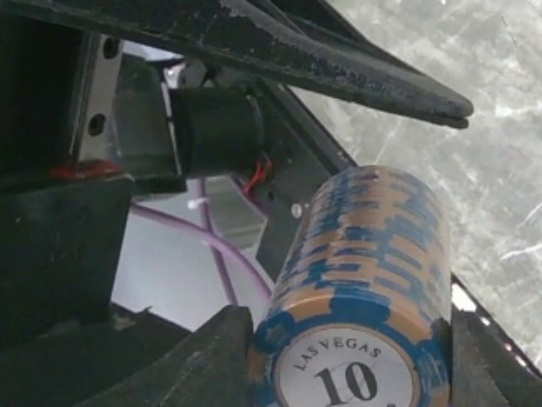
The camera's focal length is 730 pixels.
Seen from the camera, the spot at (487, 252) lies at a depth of 37.5 centimetres.
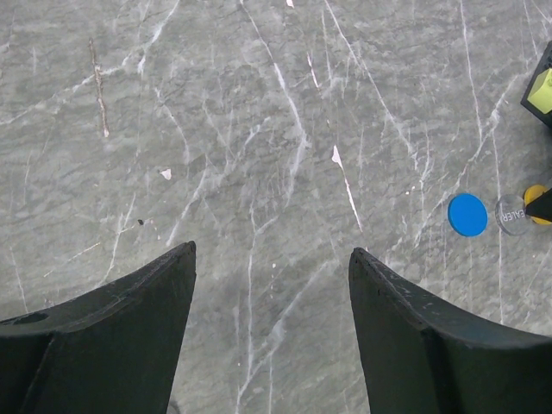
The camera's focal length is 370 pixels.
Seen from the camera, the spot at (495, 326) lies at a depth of 7.8 centimetres.
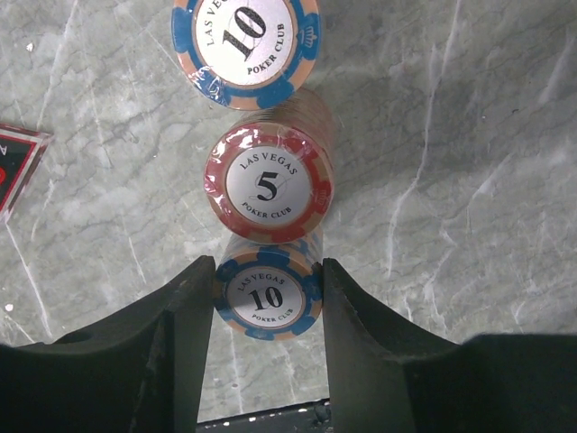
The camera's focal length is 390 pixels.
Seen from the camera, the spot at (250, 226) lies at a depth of 12.7 centimetres.
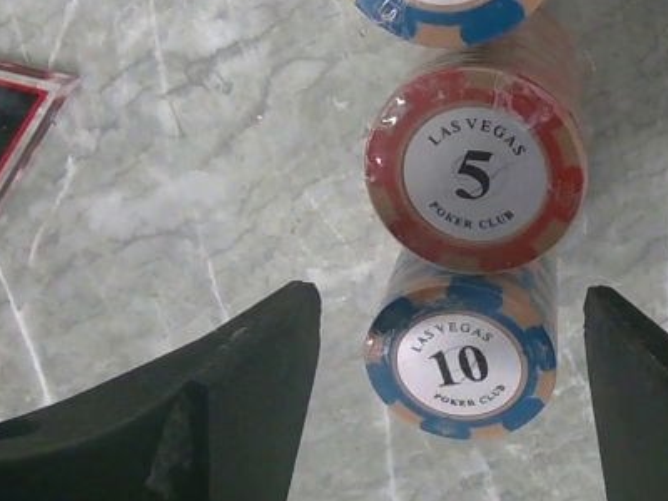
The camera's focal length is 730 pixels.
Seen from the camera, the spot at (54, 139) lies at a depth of 23.3 centimetres.
